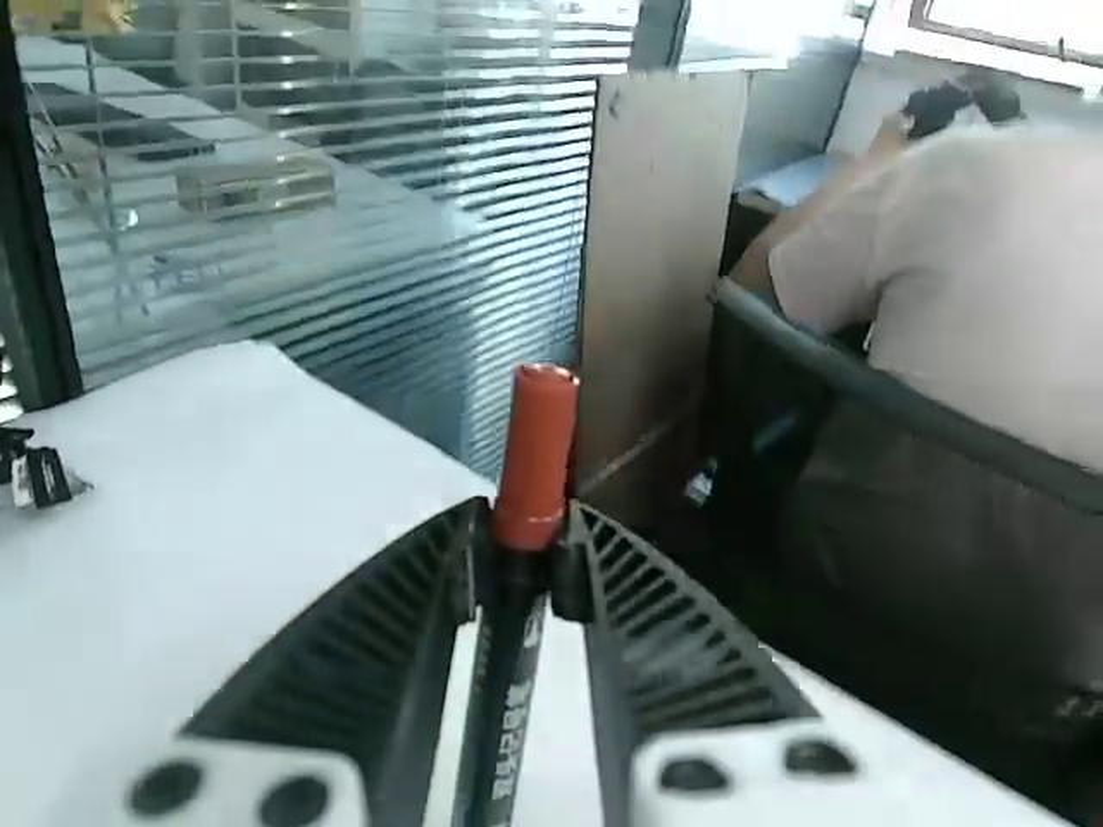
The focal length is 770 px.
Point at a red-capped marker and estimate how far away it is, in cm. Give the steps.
Position in the image: (538, 433)
Endpoints: (505, 453), (569, 462)
Apparent span = sqrt((569 - 505)**2 + (462 - 453)**2) = 65 px
True span ~ 1.1 cm
Distance = focal length * true span / apparent span = 770 * 1.1 / 65 = 13.0 cm
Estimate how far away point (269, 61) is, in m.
0.71
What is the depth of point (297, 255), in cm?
80.5
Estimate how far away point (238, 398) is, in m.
0.69
